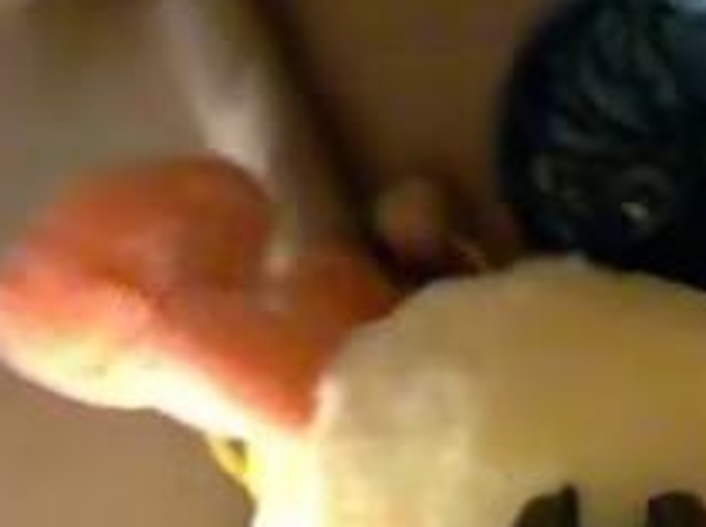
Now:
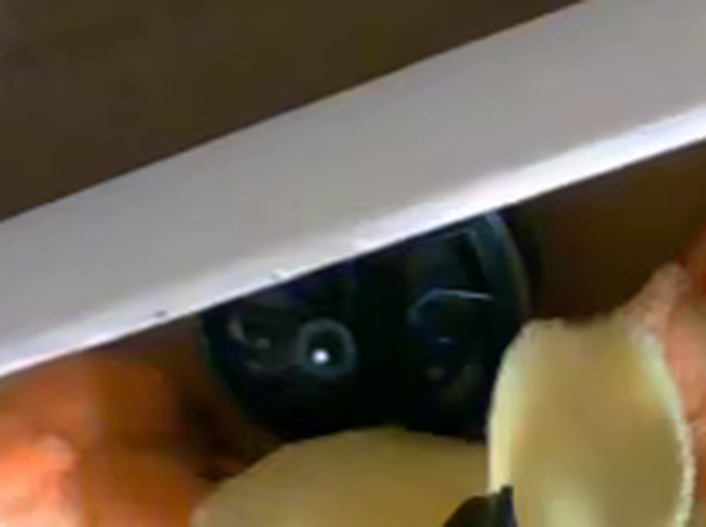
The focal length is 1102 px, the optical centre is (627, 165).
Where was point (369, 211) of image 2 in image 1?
moved
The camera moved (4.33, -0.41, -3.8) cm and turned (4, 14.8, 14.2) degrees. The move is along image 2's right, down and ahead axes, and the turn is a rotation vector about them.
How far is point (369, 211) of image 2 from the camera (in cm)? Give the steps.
In image 1: it moved, so can't triangulate
Depth ≈ 7.8 cm
